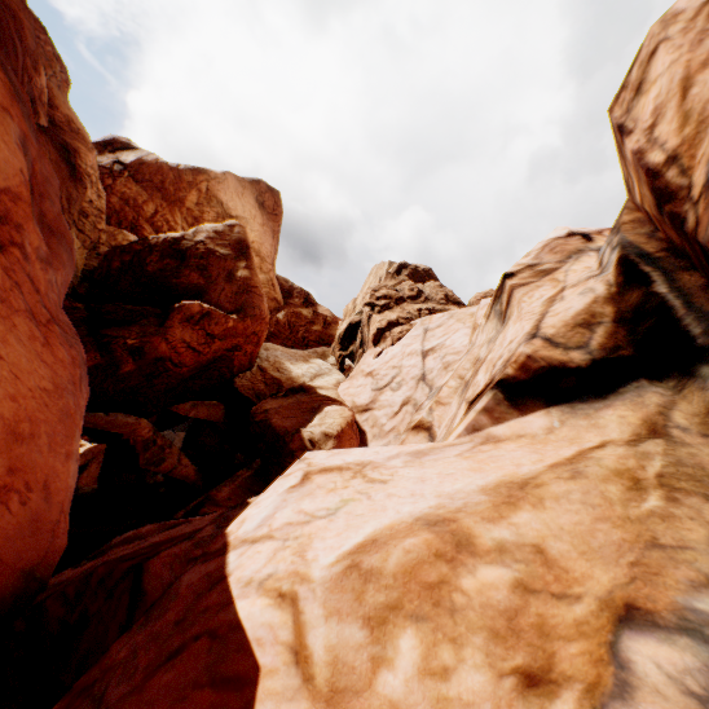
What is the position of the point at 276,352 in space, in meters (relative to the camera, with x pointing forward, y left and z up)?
(32.90, 6.13, 0.11)

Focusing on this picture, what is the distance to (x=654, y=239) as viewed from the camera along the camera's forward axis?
288 inches

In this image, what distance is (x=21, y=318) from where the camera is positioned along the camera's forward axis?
7700 mm

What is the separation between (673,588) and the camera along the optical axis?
366 cm

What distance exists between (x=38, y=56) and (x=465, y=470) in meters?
30.0

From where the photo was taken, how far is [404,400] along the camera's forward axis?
23296 millimetres

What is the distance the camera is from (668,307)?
246 inches

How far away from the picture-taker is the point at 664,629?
3.40 m

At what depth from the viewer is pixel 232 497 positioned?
73.4ft

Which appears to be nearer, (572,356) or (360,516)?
(360,516)

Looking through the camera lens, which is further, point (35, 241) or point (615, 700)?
point (35, 241)

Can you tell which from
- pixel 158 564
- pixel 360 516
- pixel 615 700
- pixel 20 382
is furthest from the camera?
pixel 20 382

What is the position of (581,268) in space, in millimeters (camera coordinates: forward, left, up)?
(8761, -4863, 1827)

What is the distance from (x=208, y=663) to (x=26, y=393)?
20.1 ft

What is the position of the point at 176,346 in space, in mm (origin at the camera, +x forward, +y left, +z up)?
(22264, 9394, 412)

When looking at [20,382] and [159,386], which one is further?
[159,386]

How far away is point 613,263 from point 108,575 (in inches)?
382

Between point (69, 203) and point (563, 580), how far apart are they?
29.2 m

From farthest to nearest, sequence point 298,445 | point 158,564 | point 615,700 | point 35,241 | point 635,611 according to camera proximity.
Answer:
point 298,445 > point 35,241 > point 158,564 > point 635,611 > point 615,700

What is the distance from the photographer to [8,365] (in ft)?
22.8

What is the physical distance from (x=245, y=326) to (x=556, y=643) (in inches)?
924

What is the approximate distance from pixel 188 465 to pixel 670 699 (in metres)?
26.4

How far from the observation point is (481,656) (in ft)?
11.2
